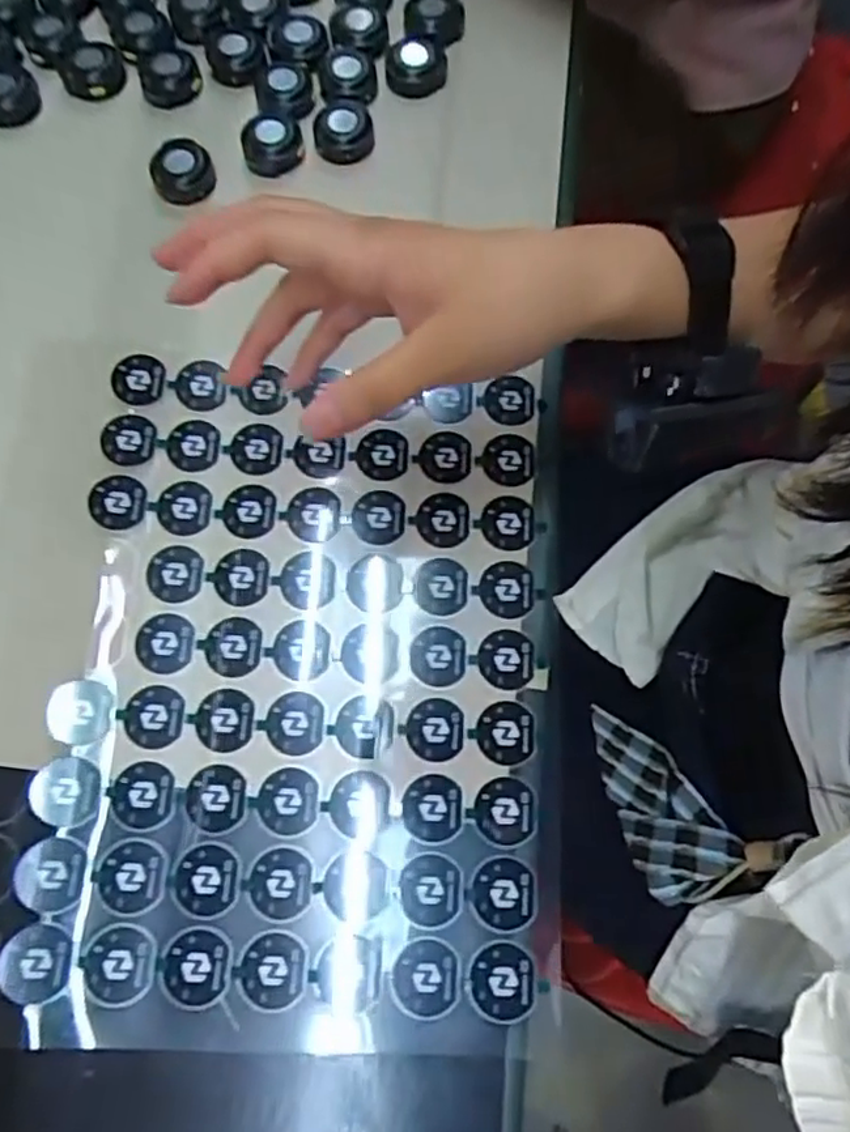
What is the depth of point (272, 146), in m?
0.366
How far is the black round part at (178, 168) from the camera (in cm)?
37.1
